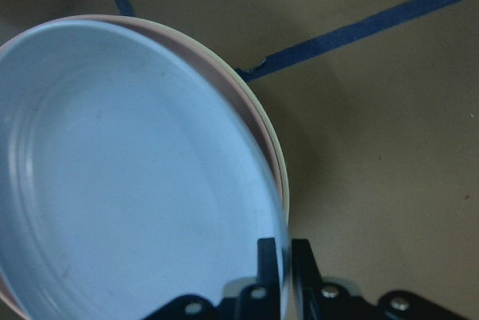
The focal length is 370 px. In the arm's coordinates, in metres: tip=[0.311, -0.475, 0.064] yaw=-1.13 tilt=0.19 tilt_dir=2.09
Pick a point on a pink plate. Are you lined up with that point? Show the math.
Pink plate: pixel (252, 114)
Going straight down, the gripper lands at: (297, 213)
Offset right in the image ≈ -0.018 m
Offset up in the image ≈ 0.064 m
Image right, in the arm's axes = (cos(yaw), sin(yaw)) = (cos(-1.13), sin(-1.13)) = (0.427, -0.904)
Image up, in the arm's axes = (-sin(yaw), cos(yaw)) = (0.904, 0.427)
Move = offset right × image right + offset up × image up = -0.018 × (0.427, -0.904) + 0.064 × (0.904, 0.427) = (0.050, 0.044) m
Target = tip + move = (0.311, -0.475) + (0.050, 0.044) = (0.361, -0.431) m
Distance to move = √(0.050² + 0.044²) = 0.067 m
Lined up (within 0.02 m)? 0.067 ≥ 0.02, so no
